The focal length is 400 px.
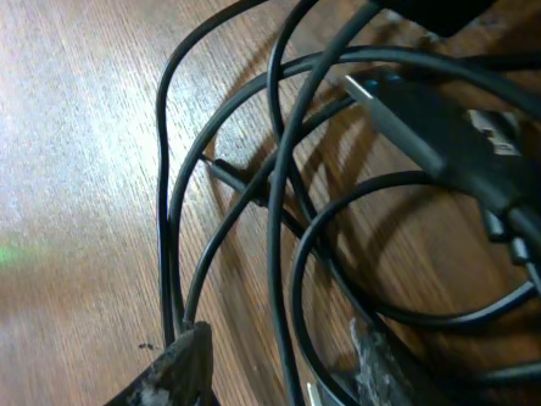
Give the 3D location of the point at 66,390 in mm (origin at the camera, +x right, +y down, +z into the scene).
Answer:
(-91, 84, 181)

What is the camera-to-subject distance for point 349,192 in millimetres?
107

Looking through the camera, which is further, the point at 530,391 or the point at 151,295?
the point at 151,295

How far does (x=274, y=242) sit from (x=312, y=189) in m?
0.020

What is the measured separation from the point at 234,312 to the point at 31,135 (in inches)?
6.54

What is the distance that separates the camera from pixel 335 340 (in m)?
0.110

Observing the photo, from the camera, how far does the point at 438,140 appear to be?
0.079 m

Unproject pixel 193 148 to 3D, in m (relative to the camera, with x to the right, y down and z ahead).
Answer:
(-0.027, -0.020, 0.142)

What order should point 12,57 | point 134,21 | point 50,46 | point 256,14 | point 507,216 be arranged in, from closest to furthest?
point 507,216 < point 256,14 < point 134,21 < point 50,46 < point 12,57

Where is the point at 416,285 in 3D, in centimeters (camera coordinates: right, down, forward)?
(3.7, 2.1, 9.9)

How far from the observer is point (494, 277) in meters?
0.089

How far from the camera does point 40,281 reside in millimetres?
201

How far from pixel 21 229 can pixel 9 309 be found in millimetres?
43

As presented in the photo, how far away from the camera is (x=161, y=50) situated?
0.540 ft

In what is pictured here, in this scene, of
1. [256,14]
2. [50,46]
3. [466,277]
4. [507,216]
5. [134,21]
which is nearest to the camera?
[507,216]

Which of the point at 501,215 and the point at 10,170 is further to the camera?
the point at 10,170

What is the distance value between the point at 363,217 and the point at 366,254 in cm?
1.0

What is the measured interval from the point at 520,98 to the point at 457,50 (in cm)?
2.4

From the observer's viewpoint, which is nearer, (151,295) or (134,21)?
(151,295)

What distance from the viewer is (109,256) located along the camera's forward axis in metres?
0.172

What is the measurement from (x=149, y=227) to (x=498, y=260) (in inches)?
4.82

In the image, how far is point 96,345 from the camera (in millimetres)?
171

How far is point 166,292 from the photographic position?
5.73 inches
